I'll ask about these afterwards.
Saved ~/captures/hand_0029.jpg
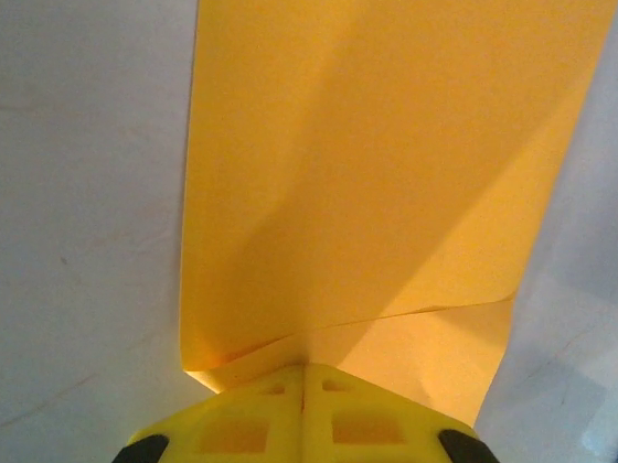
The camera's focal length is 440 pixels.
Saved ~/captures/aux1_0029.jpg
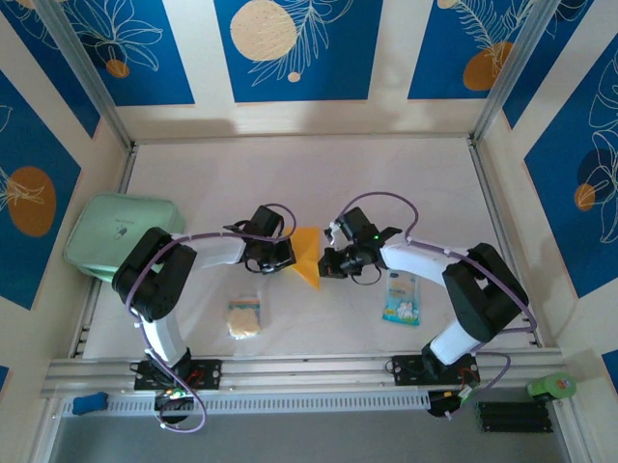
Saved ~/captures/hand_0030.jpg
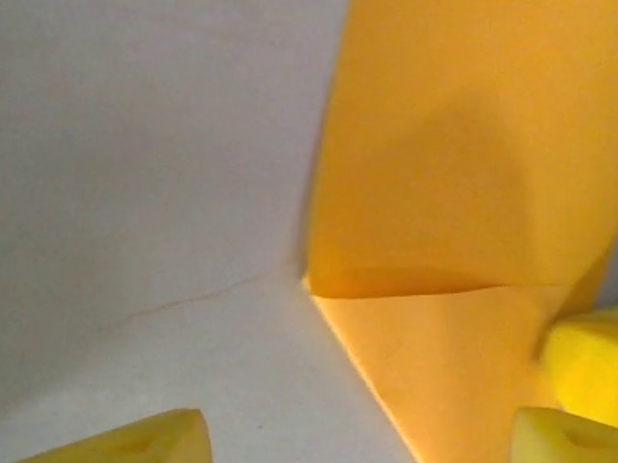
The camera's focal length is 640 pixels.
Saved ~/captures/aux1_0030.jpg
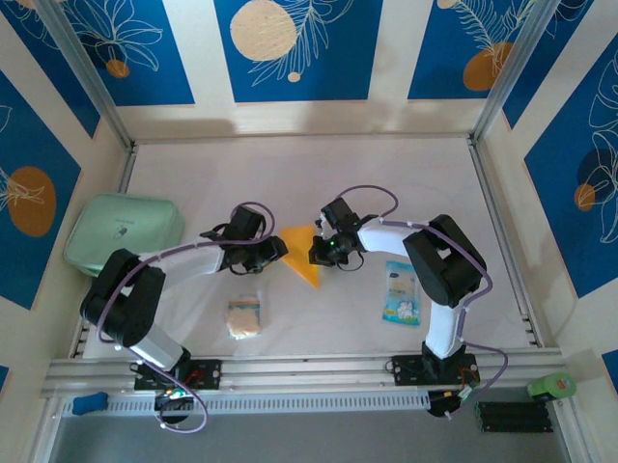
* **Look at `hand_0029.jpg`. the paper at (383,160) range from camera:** 87 mm
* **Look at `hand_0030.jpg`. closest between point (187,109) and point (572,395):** point (187,109)
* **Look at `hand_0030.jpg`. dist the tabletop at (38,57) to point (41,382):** 51 mm
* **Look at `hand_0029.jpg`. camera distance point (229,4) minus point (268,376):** -23 mm
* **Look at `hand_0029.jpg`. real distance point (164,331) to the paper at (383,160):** 52 mm
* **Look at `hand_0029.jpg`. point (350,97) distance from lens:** 78 mm
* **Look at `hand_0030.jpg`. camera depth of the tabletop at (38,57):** 90 mm
